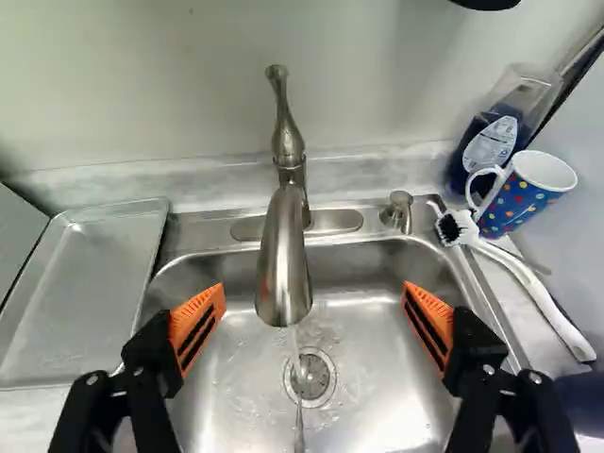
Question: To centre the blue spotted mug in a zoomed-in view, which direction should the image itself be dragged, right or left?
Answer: Left.

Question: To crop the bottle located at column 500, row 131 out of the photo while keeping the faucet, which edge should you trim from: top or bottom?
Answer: Top.

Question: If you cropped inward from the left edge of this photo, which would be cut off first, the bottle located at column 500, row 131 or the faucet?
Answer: The faucet.

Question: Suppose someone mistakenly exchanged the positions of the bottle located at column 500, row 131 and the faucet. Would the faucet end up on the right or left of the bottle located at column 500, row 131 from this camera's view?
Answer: Right.

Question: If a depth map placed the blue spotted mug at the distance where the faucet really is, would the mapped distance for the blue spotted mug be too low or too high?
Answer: Too low.

